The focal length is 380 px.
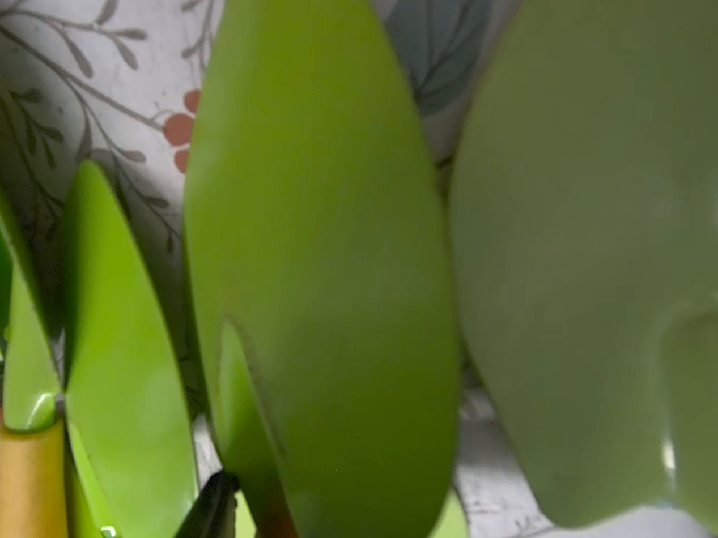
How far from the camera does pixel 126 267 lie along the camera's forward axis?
83mm

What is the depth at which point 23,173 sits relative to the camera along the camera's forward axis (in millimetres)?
88

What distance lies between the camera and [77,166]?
8.5 centimetres

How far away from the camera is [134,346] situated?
86 mm

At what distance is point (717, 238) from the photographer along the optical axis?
72 millimetres

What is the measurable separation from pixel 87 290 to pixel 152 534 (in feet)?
0.238

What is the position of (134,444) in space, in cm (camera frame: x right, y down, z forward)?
(-6.2, 4.5, 9.5)

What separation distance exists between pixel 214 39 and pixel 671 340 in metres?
0.098

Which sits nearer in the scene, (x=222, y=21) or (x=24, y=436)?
(x=222, y=21)

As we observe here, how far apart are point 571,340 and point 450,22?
0.186 feet

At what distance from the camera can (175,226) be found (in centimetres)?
8.8

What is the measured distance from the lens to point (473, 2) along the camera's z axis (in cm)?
6.6

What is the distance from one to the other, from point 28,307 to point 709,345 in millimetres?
144

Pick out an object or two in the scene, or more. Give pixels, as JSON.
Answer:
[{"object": "green shovel", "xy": [324, 293]}]

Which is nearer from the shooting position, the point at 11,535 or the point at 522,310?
the point at 522,310

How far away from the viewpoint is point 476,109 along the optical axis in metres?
0.066

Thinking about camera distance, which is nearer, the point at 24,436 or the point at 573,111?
the point at 573,111

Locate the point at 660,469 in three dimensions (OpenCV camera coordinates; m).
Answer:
(0.057, 0.036, 0.084)
